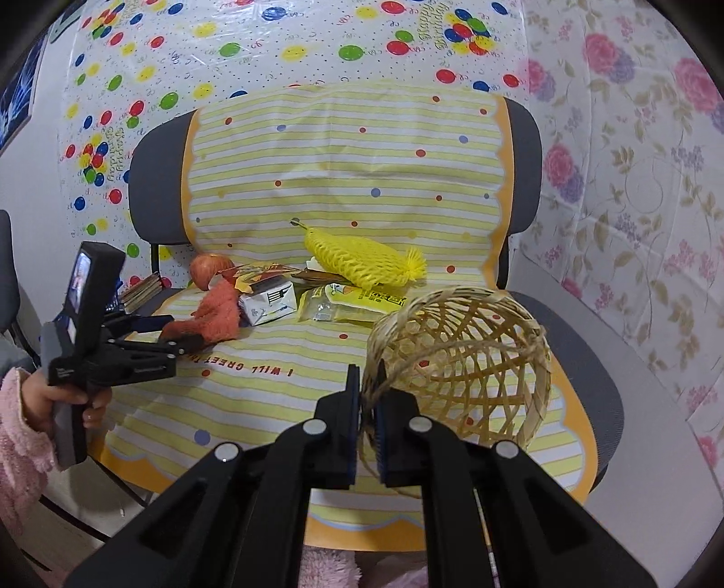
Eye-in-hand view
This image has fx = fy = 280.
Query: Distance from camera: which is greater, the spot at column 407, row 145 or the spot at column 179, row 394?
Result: spot at column 407, row 145
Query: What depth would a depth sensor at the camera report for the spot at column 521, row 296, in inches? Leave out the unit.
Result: 15.7
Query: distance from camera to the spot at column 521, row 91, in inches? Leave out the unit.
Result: 18.6
